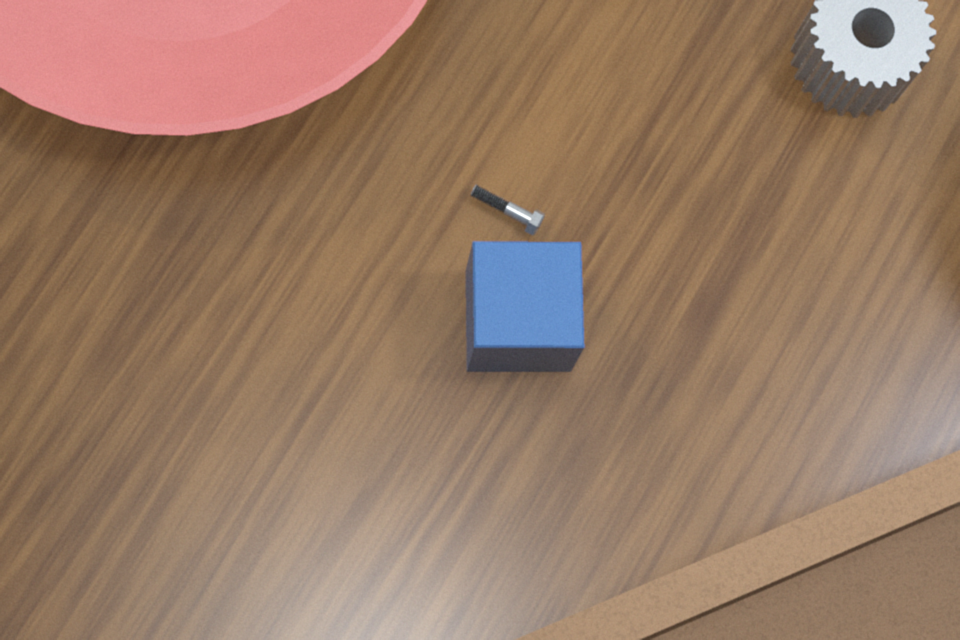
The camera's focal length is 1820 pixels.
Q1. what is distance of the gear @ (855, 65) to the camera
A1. 0.497 metres.

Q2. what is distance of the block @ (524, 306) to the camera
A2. 0.467 metres.

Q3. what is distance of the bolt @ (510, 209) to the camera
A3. 0.498 metres.

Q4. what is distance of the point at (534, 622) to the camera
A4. 0.474 metres.

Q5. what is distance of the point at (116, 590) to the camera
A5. 0.468 metres.

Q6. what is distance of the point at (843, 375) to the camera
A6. 0.498 metres.

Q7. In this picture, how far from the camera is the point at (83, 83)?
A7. 0.485 metres.

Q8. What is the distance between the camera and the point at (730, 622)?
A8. 0.475 metres.

